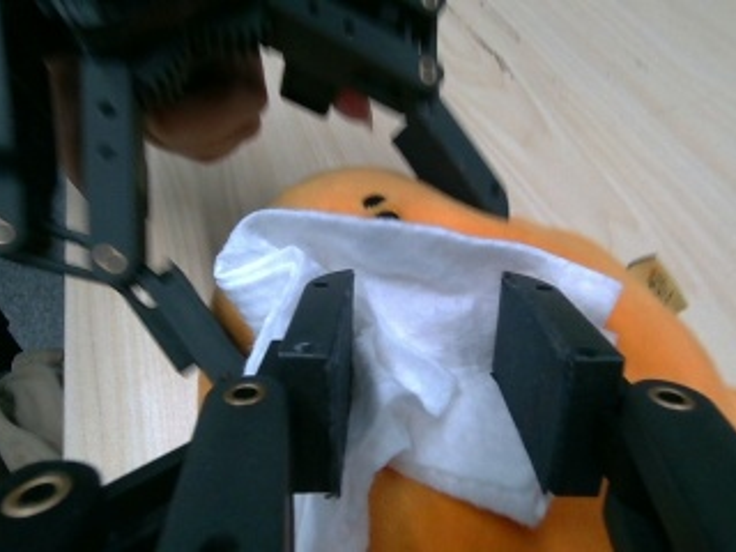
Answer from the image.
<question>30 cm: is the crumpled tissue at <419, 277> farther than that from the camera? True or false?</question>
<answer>false</answer>
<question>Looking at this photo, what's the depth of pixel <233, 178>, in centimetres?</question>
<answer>approximately 26.0 cm</answer>
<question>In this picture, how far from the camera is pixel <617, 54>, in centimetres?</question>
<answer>approximately 31.6 cm</answer>
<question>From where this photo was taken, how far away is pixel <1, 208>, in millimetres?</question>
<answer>approximately 107 mm</answer>
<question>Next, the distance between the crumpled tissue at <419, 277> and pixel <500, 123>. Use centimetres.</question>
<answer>approximately 19.5 cm</answer>
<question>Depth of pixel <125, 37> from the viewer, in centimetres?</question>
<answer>approximately 11.3 cm</answer>
